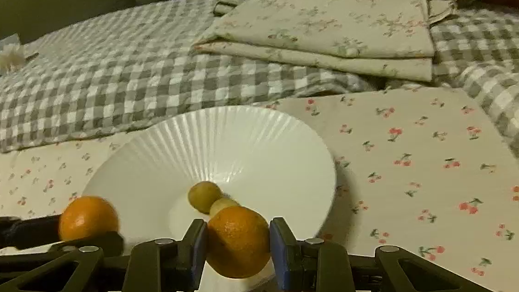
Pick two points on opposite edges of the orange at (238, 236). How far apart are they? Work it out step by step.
Physical span: about 2.9 cm
Endpoints: (238, 205), (238, 278)
Apparent span = 278 - 205 = 73 px
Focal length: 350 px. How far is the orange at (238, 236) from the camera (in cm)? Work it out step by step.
Depth = focal length * physical span / apparent span = 350 * 2.9 / 73 = 13.9 cm
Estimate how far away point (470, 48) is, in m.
0.348
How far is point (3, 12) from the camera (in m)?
0.934
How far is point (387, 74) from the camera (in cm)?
35.0
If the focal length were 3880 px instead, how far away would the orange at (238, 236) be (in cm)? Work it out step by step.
Depth = focal length * physical span / apparent span = 3880 * 2.9 / 73 = 154.1 cm
